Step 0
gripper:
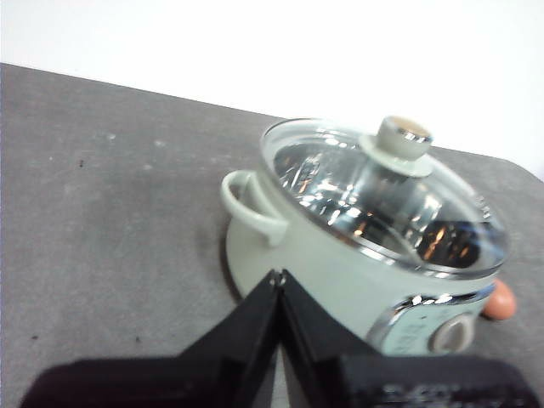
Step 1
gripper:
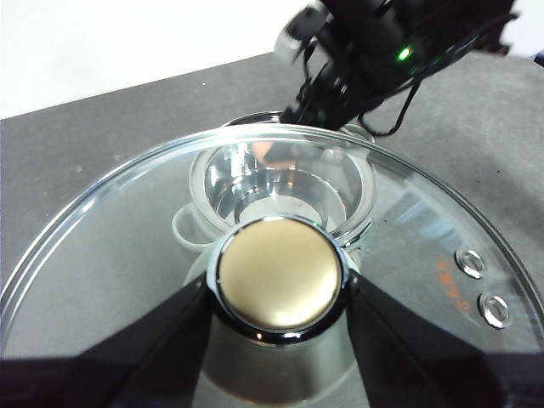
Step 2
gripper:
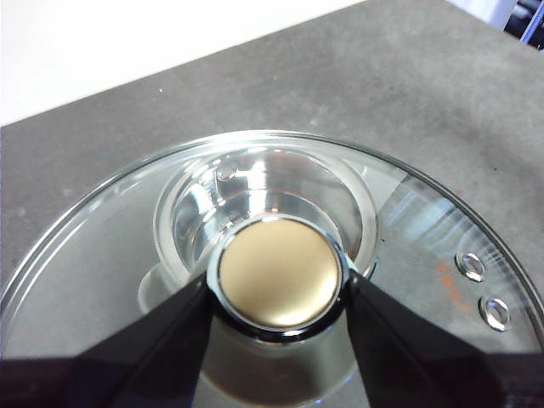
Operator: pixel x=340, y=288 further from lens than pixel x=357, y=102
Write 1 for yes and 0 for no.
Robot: 0
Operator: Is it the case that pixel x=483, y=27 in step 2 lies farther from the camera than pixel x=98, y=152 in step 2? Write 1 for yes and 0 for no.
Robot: 1
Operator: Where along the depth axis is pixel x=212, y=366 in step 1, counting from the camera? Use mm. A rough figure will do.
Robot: Approx. 118 millimetres.
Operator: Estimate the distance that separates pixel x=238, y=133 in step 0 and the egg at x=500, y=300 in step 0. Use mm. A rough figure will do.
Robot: Approx. 464 millimetres.
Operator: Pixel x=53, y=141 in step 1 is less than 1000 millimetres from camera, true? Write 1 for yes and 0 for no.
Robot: 1
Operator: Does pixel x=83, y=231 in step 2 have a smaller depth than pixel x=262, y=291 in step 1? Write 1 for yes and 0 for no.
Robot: 0
